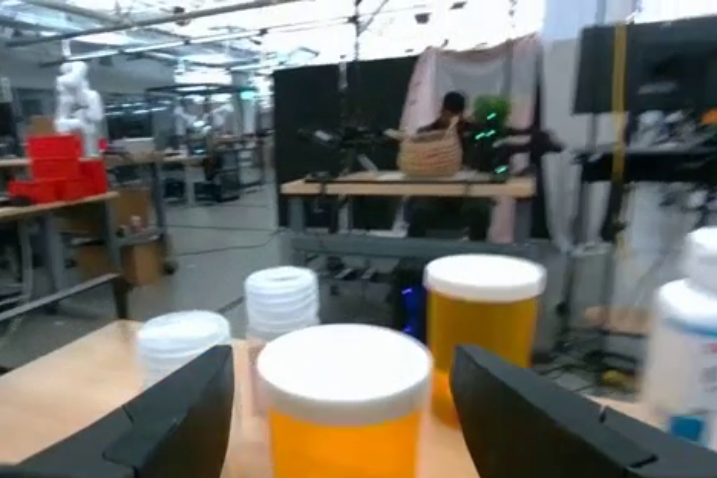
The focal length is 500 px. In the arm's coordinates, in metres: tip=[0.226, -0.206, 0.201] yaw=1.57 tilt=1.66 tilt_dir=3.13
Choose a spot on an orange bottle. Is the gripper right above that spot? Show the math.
Orange bottle: pixel (347, 429)
Going straight down, the gripper lands at: (343, 412)
Offset right in the picture ≈ 0.001 m
Offset up in the picture ≈ 0.001 m
Picture right, in the arm's axes = (cos(yaw), sin(yaw)) = (cos(1.57), sin(1.57)) = (0.001, 1.000)
Picture up, in the arm's axes = (-sin(yaw), cos(yaw)) = (-1.000, 0.001)
Move = offset right × picture right + offset up × picture up = 0.001 × (0.001, 1.000) + 0.001 × (-1.000, 0.001) = (-0.001, 0.001) m
Goal = tip + move = (0.226, -0.206) + (-0.001, 0.001) = (0.225, -0.205) m
Length of the move = √((-0.001)² + 0.001²) = 0.001 m
Lined up (within 0.02 m)? 0.001 < 0.02, so yes
